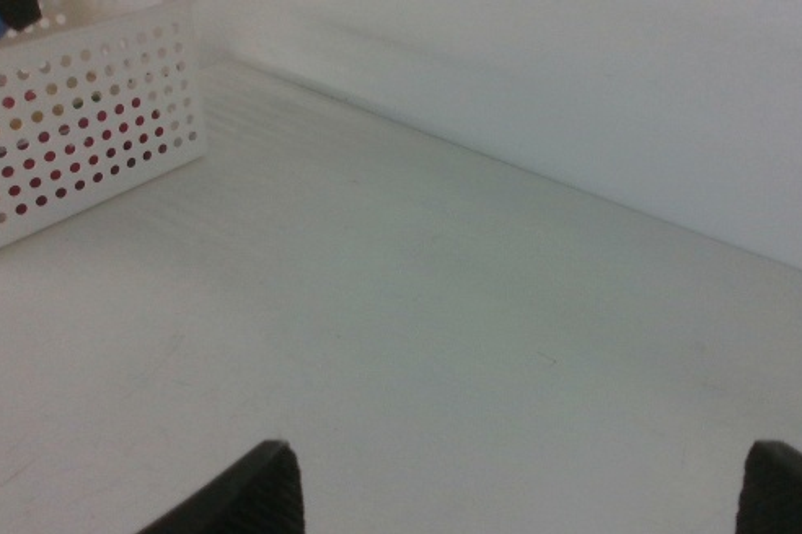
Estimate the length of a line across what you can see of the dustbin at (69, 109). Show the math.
Real span ≈ 14.1 cm
Opposite edges: (45, 35), (100, 200)
Span in the image = √((100 - 45)² + (200 - 35)²) = 174 px
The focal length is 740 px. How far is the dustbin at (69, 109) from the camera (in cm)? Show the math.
Depth = focal length · real span / span in the image = 740 · 14.1 / 174 = 60.0 cm
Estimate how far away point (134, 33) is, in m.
0.572
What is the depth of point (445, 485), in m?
0.430
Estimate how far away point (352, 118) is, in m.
0.790
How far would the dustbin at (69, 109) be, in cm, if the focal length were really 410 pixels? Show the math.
Depth = focal length · real span / span in the image = 410 · 14.1 / 174 = 33.2 cm
